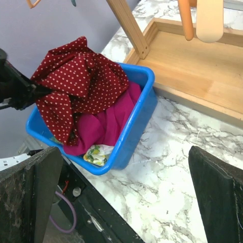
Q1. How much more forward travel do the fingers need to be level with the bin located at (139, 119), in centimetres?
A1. 30.6 cm ahead.

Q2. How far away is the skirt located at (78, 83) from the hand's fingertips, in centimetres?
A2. 41.2 cm from the fingertips.

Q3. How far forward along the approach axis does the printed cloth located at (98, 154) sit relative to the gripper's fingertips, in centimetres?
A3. Looks like 22.9 cm.

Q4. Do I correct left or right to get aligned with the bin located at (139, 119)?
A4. Should be right.

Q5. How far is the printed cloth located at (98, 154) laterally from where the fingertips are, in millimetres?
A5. Something like 81 mm left.

